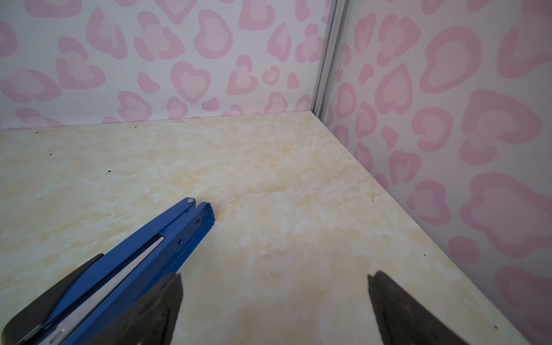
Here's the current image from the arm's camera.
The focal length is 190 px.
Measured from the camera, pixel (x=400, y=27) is 30.1 cm away.
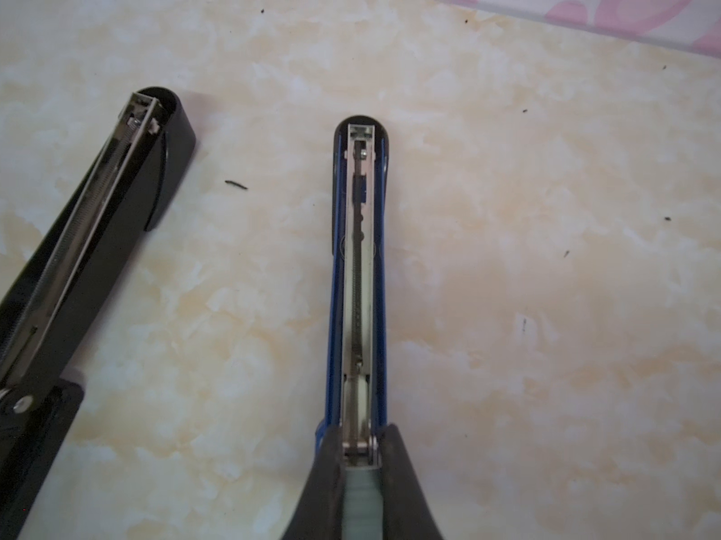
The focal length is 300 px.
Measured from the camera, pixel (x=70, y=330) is 12.6 cm away.
